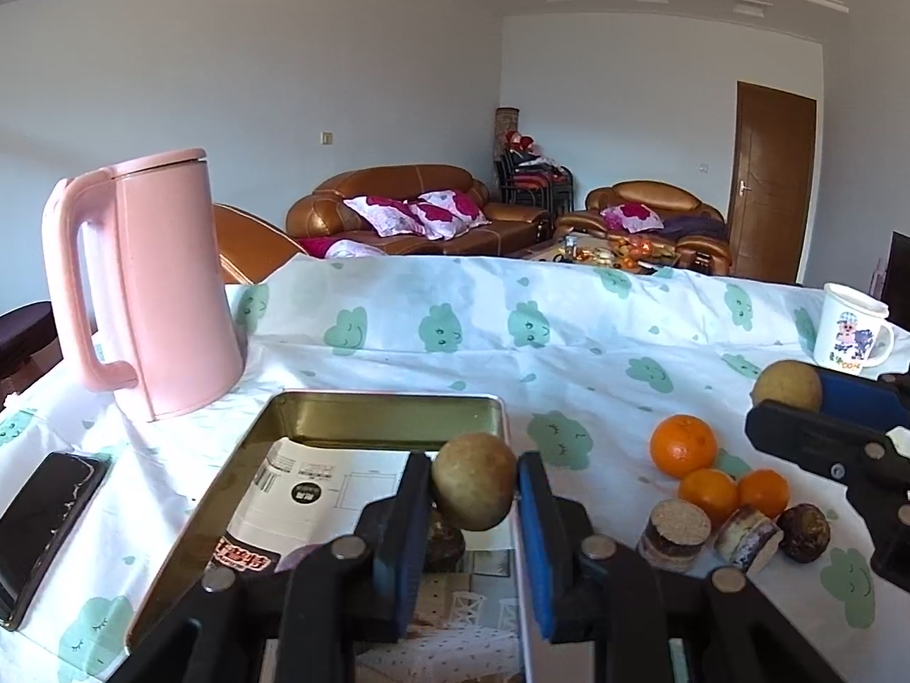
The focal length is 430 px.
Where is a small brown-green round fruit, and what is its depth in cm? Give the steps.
Position in the image: (472, 467)
Opposite edges: (474, 433), (474, 530)
Apparent size = 530 - 433 = 97 px
Real size ≈ 2.6 cm
Distance = focal length * real size / apparent size = 430 * 2.6 / 97 = 11.5 cm
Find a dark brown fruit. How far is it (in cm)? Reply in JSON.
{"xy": [805, 528], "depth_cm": 18.1}
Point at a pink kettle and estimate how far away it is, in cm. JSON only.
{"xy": [142, 216], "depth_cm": 23.8}
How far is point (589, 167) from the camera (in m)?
4.12
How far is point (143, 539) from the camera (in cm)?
18.0
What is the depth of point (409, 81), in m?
3.07
